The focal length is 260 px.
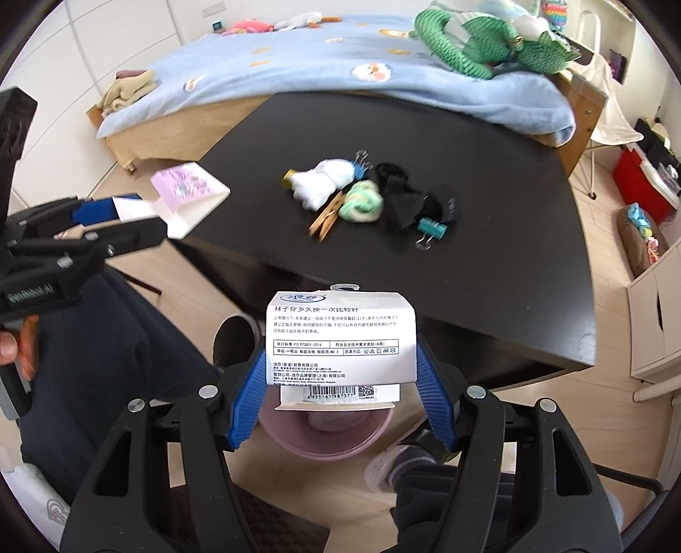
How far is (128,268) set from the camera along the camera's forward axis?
77.7 cm

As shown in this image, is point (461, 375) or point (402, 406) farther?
point (402, 406)

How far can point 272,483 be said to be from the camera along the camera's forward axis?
0.439 metres

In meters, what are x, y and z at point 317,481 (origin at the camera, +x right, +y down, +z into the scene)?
(-0.049, 0.449, 0.439)

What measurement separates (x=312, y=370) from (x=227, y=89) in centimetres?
70.0

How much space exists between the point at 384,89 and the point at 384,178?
0.281 meters

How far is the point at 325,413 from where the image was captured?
1.587 ft

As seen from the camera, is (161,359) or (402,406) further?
(402,406)

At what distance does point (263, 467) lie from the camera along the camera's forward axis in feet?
1.509

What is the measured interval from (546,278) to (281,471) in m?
0.606

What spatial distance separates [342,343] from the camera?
0.106 metres

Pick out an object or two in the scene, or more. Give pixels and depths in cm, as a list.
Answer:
- white printed sock label [341,336]: 10.7 cm

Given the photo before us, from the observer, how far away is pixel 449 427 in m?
0.064

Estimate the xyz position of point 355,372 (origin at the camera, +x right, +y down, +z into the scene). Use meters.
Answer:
(0.006, 0.040, 0.103)

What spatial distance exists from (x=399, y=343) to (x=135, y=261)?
1.065m

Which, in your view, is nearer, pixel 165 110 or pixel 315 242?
pixel 315 242

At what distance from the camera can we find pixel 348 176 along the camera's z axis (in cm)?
26.4

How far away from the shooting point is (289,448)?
11.99 inches
